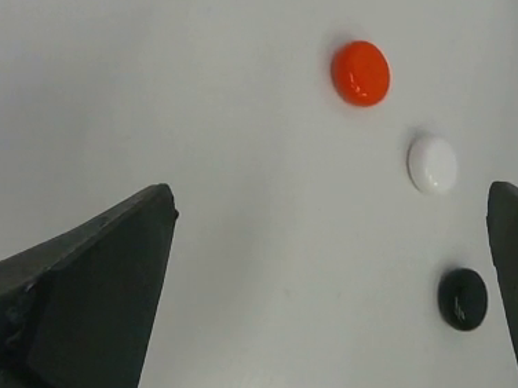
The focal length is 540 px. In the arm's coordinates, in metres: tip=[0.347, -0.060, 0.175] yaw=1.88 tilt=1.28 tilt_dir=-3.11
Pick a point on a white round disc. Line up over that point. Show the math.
White round disc: pixel (431, 156)
Spot straight below the gripper: (106, 236)
Error right in the picture ≈ 0.236 m
Error up in the picture ≈ 0.074 m
Picture right, in the arm's axes = (cos(yaw), sin(yaw)) = (cos(1.88), sin(1.88)) = (-0.304, 0.953)
Picture up, in the arm's axes = (-sin(yaw), cos(yaw)) = (-0.953, -0.304)
Move = error right * picture right + error up * picture up = 0.236 * (-0.304, 0.953) + 0.074 * (-0.953, -0.304) = (-0.142, 0.202) m
Goal = tip + move = (0.347, -0.060) + (-0.142, 0.202) = (0.205, 0.142) m
Distance to move = sqrt((-0.142)^2 + 0.202^2) = 0.247 m
Lined up already (within 0.02 m)? 0.247 >= 0.02, so no
